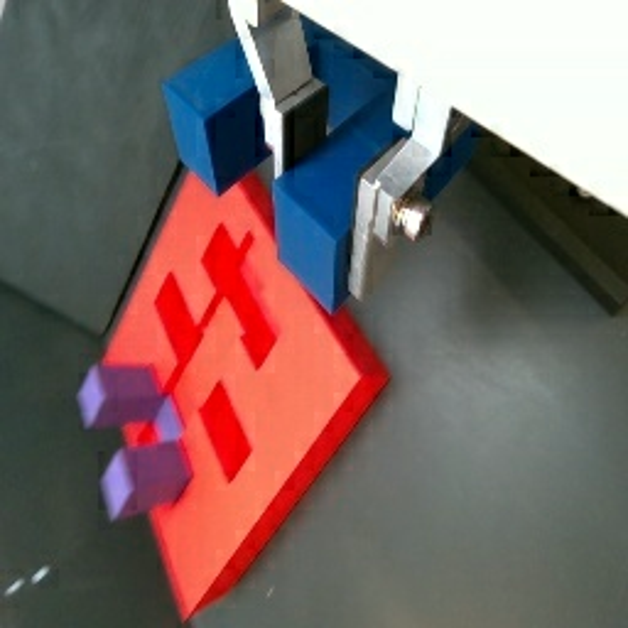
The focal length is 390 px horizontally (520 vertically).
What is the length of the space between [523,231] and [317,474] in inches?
8.12

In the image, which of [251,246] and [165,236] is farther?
[165,236]

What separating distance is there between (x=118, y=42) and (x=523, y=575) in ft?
1.68

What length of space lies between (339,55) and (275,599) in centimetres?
32.6

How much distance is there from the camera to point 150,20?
40.7 centimetres

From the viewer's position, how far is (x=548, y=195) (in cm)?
23.7

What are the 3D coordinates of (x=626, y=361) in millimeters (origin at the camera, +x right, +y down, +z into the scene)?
(181, 19, 215)

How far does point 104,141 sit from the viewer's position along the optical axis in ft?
1.47

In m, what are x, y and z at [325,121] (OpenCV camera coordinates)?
(0.007, -0.058, 0.151)

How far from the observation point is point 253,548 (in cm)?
33.3

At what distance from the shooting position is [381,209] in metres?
0.12

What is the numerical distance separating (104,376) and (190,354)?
7.6cm

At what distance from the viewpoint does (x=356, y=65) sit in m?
0.19

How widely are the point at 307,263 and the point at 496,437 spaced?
6.94 inches

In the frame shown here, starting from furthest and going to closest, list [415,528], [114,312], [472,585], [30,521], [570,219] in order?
[114,312]
[30,521]
[415,528]
[472,585]
[570,219]

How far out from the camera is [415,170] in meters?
0.11

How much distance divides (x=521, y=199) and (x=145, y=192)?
1.359 feet

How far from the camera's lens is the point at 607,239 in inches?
8.61

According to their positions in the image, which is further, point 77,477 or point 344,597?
point 77,477

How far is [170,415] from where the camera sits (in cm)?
37.5

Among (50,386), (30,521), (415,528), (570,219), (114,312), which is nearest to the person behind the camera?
(570,219)

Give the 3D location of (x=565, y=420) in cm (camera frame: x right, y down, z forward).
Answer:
(15.6, 4.7, 22.9)
